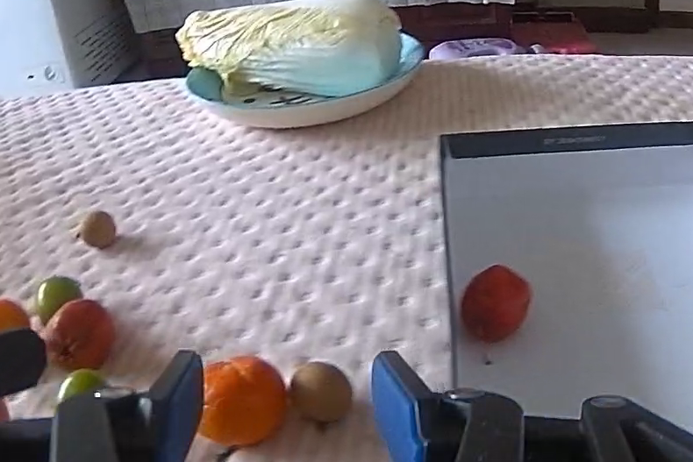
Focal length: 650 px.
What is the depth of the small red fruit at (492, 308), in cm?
28.1
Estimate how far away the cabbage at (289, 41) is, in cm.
54.3
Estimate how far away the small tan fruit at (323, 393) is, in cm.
24.8
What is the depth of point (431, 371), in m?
0.27
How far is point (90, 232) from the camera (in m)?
0.39
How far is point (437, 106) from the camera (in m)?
0.50
